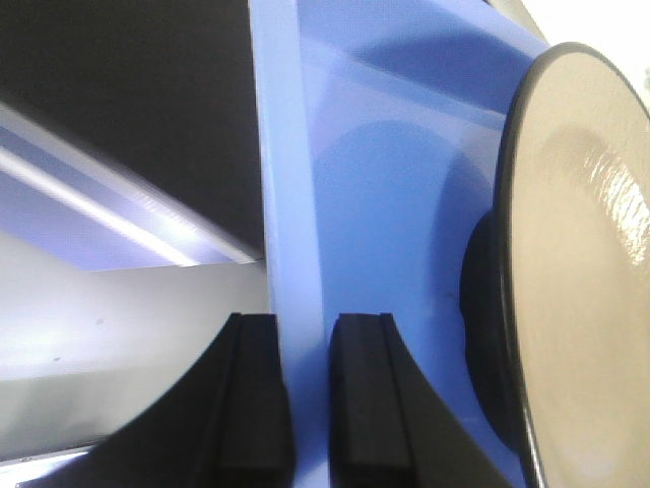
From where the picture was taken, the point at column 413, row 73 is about 24 centimeters away.
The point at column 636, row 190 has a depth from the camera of 26 centimeters.
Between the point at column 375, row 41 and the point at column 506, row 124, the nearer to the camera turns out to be the point at column 506, row 124.
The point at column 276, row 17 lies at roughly 14 centimeters from the camera.
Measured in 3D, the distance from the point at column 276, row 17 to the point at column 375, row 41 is 9 centimeters.
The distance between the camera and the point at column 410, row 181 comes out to 23 centimeters.
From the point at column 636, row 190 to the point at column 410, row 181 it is 12 centimeters.
